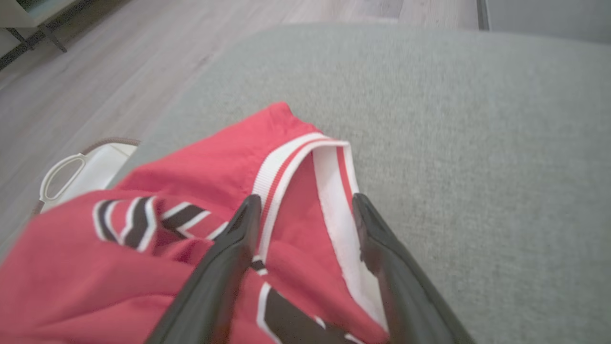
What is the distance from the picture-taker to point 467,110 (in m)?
0.150

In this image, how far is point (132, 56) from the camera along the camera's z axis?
969mm

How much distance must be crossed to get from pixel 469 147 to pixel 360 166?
0.213ft

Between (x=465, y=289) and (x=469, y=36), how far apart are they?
22.2 cm

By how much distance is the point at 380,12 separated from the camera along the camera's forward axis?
950 millimetres

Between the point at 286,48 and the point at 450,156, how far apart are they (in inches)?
7.12

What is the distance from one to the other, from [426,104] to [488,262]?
0.343 feet

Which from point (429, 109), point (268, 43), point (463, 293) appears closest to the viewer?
point (463, 293)

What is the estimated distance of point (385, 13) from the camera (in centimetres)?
94.6

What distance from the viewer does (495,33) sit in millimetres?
204

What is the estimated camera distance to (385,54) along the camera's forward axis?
0.198m

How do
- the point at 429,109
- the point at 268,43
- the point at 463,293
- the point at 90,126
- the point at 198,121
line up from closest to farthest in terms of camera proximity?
the point at 463,293 < the point at 429,109 < the point at 198,121 < the point at 268,43 < the point at 90,126

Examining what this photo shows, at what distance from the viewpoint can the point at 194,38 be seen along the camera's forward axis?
39.01 inches

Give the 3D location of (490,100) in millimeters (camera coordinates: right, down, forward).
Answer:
(125, -55, 153)

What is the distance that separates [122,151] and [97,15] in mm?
1387

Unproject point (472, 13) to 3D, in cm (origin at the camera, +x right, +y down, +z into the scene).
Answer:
(66.5, -67.7, 89.2)

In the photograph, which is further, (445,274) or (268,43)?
(268,43)

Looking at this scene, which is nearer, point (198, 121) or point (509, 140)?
point (509, 140)

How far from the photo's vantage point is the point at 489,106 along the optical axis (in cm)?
15.0

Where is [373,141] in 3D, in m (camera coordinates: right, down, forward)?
(0.043, -0.026, 0.146)

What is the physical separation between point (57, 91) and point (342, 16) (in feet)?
3.975

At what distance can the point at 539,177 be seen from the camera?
119 mm

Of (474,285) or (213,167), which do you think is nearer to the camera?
(474,285)
